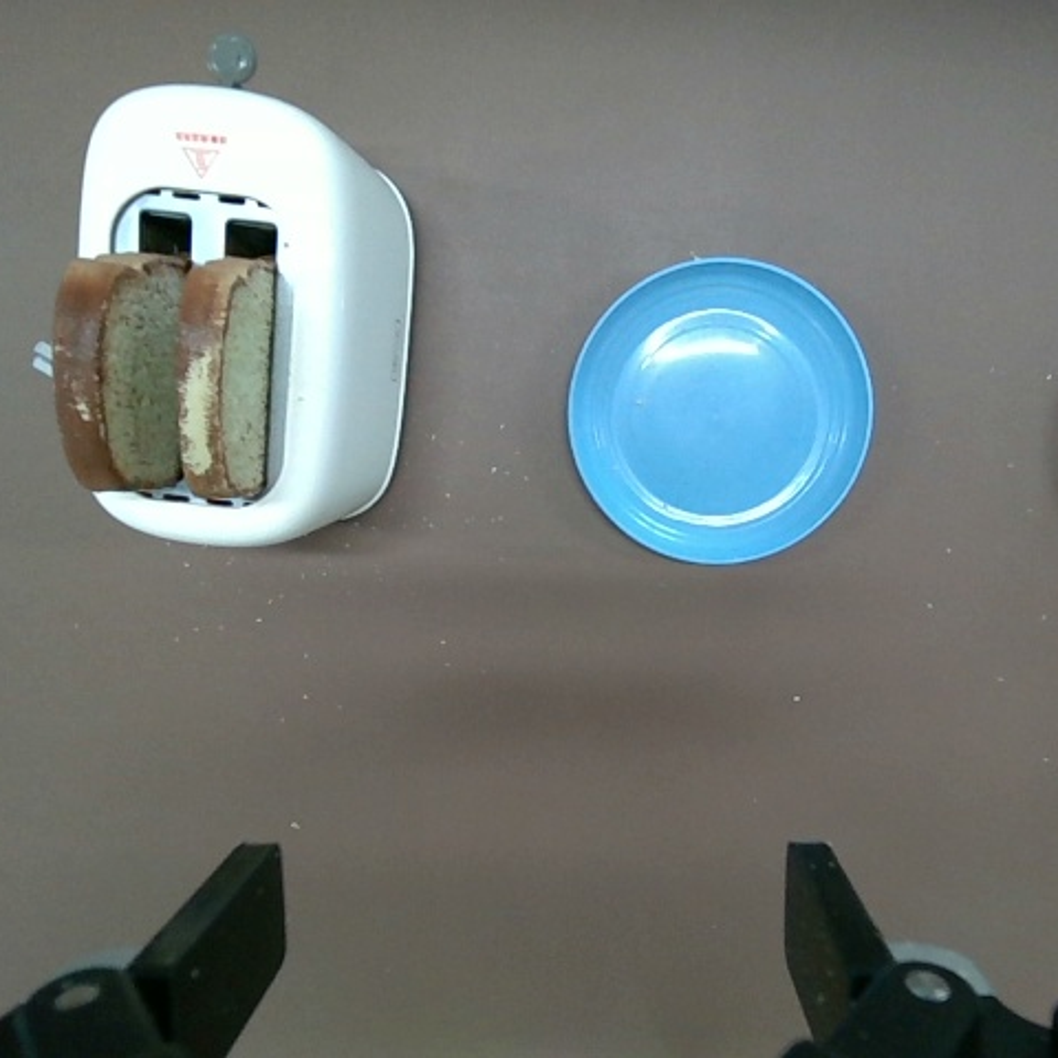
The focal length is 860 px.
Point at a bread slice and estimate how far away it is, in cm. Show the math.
Position in the image: (115, 303)
Edge pixels: (113, 488), (122, 255)
Apparent size = √((122 - 113)² + (488 - 255)²) = 233 px
True size ≈ 10.0 cm
Distance from the camera = focal length · true size / apparent size = 860 · 10.0 / 233 = 36.9 cm
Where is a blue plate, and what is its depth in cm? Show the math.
Position in the image: (724, 386)
Edge pixels: (720, 258), (720, 563)
Apparent size = 563 - 258 = 305 px
True size ≈ 19.6 cm
Distance from the camera = focal length · true size / apparent size = 860 · 19.6 / 305 = 55.3 cm
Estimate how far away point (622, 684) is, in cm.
61.1
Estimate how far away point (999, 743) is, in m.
0.619
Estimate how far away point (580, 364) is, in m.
0.550
